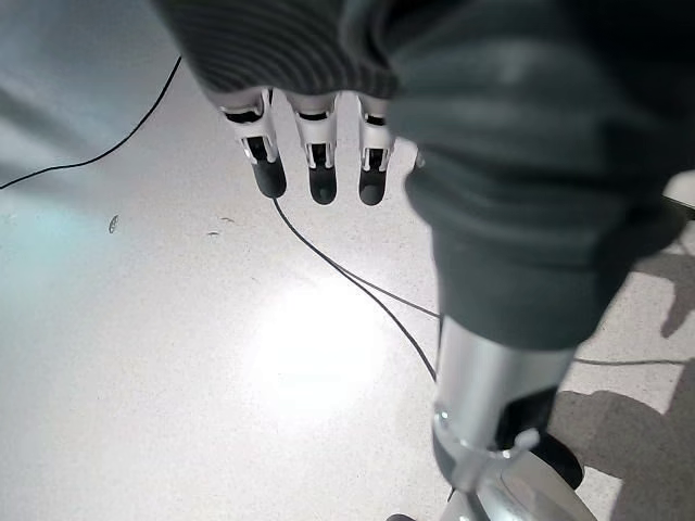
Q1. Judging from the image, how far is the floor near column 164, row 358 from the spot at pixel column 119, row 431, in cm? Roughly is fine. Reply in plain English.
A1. The segment joining the floor near column 164, row 358 and the spot at pixel column 119, row 431 has a length of 21 centimeters.

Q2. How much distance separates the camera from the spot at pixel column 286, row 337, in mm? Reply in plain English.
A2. The spot at pixel column 286, row 337 has a depth from the camera of 669 millimeters.

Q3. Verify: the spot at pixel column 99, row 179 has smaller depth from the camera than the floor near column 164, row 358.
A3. No.

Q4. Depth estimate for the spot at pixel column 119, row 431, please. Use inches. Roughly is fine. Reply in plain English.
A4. The distance between the lens and the spot at pixel column 119, row 431 is 31 inches.

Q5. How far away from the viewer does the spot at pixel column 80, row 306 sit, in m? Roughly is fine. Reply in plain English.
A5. The camera sees the spot at pixel column 80, row 306 at a depth of 0.94 meters.

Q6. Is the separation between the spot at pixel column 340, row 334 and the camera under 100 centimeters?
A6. Yes.

